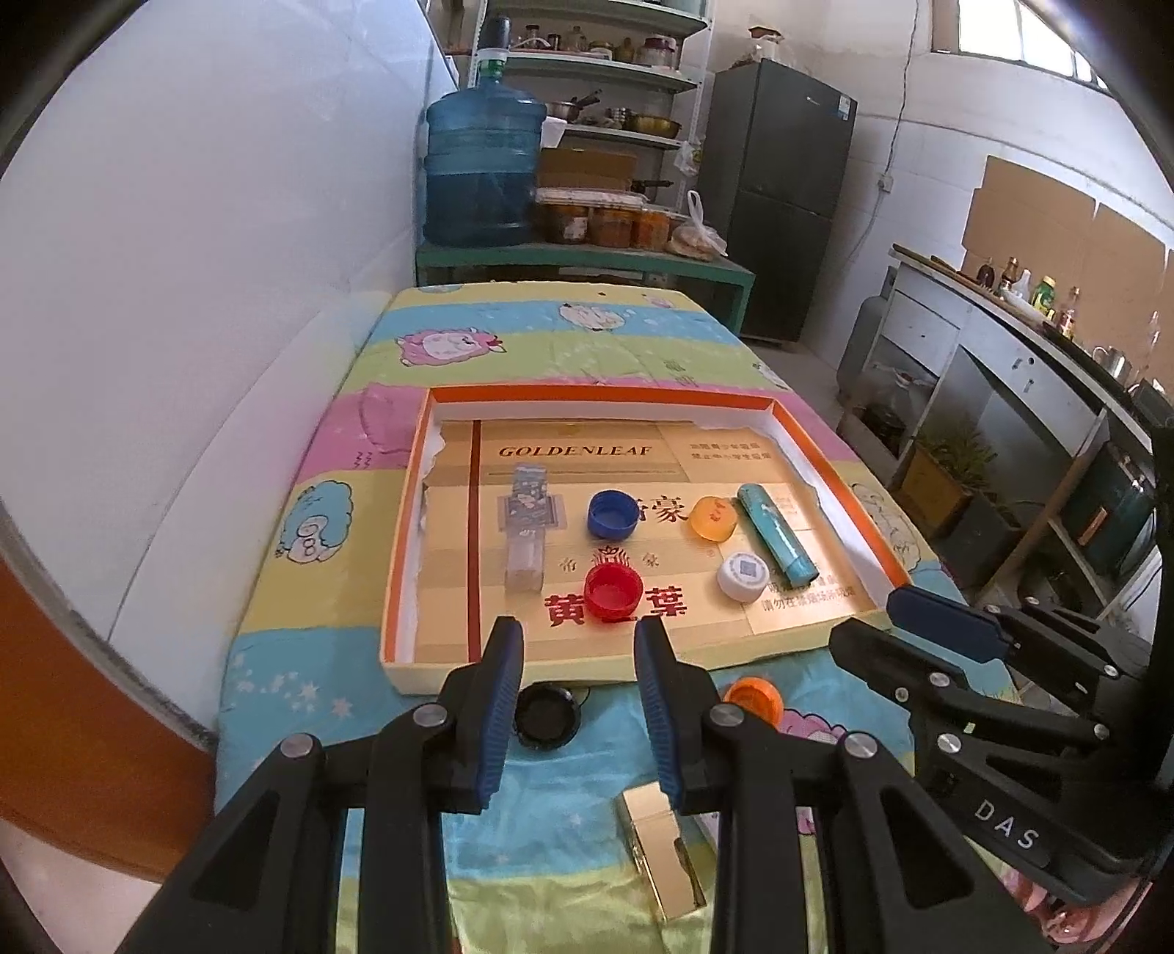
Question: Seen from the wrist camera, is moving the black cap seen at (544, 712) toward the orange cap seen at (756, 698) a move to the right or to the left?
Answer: Right.

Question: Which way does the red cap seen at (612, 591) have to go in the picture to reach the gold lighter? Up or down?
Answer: Down.

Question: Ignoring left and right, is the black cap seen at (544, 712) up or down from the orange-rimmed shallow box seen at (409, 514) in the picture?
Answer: Down.

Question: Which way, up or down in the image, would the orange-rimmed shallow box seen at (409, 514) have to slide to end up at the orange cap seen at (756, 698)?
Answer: Down.

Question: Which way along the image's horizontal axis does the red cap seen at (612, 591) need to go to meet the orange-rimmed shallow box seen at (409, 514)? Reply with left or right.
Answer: Left.

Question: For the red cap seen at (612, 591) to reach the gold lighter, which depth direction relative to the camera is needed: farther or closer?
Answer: Closer.

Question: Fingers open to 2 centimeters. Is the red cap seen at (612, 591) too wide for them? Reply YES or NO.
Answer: YES.

